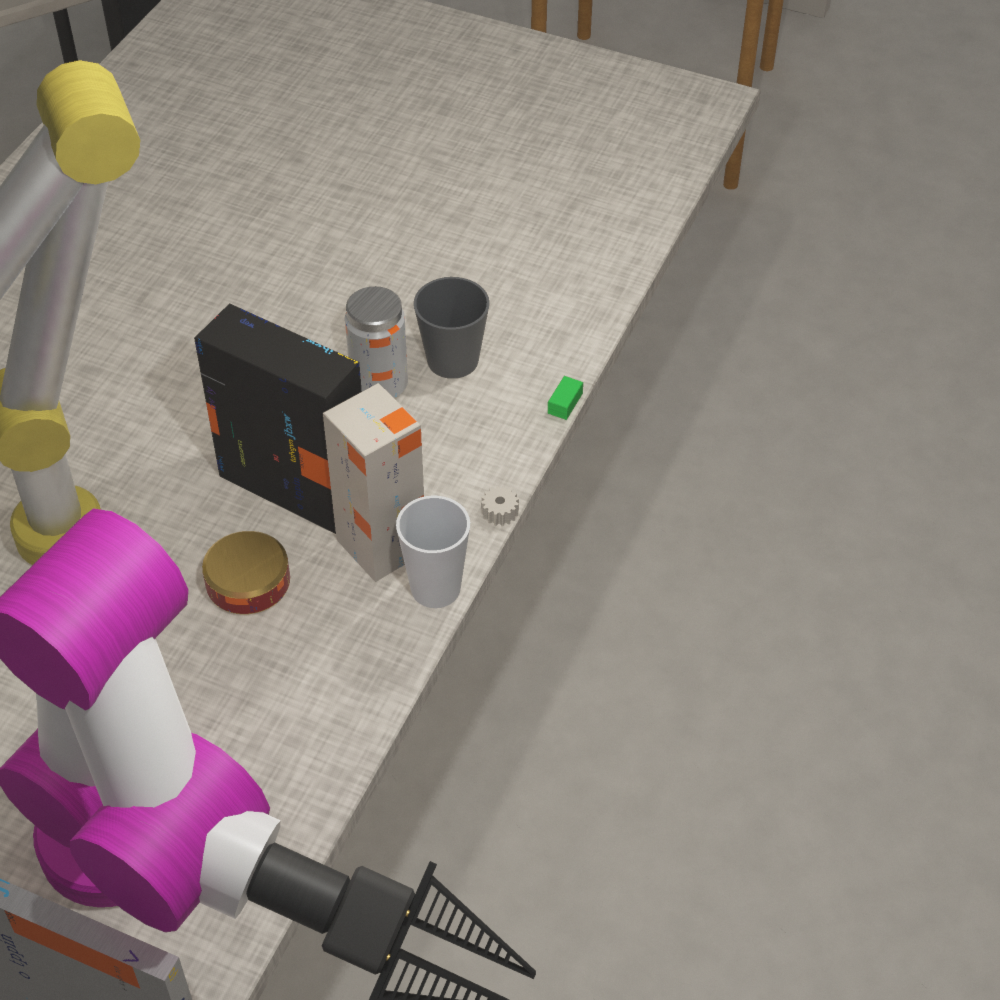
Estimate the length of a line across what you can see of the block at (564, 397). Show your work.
Actual size ≈ 4.7 cm
Opposite edges: (554, 415), (575, 380)
Size in pixels = √((575 − 554)² + (415 − 380)²) = 41 px
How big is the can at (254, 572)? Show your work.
Actual size ≈ 8.5 cm
Opposite edges: (203, 572), (289, 572)
Size in pixels = 289 − 203 = 86 px
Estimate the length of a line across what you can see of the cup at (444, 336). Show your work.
Actual size ≈ 10.9 cm
Opposite edges: (437, 374), (456, 277)
Size in pixels = √((456 − 437)² + (374 − 277)²) = 99 px
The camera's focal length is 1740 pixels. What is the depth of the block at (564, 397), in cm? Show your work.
Depth = focal length × actual size ÷ size in pixels = 1740 × 4.7 ÷ 41 = 199.5 cm
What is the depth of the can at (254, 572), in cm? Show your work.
Depth = focal length × actual size ÷ size in pixels = 1740 × 8.5 ÷ 86 = 172.0 cm
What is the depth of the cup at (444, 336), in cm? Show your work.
Depth = focal length × actual size ÷ size in pixels = 1740 × 10.9 ÷ 99 = 191.6 cm
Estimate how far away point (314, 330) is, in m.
1.991
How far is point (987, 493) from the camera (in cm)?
279.7
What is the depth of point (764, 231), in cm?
319.9
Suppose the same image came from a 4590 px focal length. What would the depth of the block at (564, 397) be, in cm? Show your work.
Depth = focal length × actual size ÷ size in pixels = 4590 × 4.7 ÷ 41 = 526.2 cm
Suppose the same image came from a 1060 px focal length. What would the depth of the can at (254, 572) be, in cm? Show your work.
Depth = focal length × actual size ÷ size in pixels = 1060 × 8.5 ÷ 86 = 104.8 cm
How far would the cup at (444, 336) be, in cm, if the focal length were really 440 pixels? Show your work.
Depth = focal length × actual size ÷ size in pixels = 440 × 10.9 ÷ 99 = 48.4 cm
